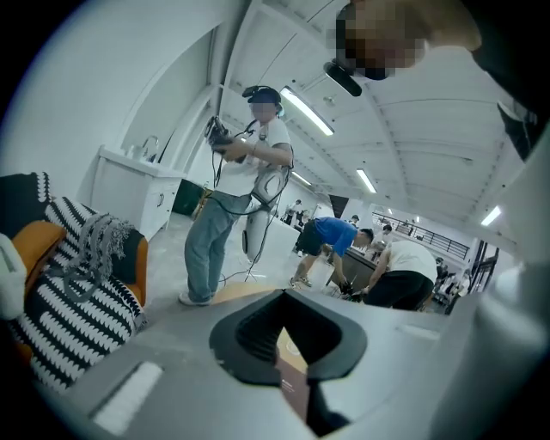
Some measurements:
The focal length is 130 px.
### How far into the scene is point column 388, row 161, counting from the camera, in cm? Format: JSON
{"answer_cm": 199.4}

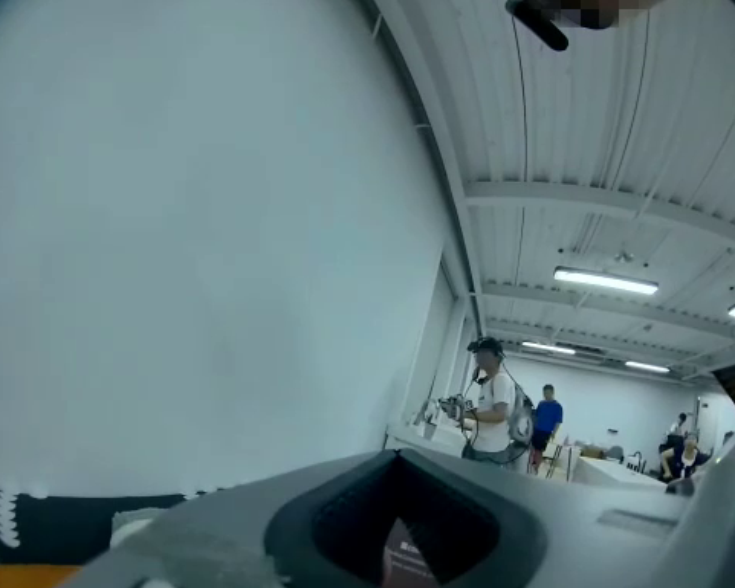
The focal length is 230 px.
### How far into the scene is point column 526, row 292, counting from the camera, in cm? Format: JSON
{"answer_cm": 276.1}

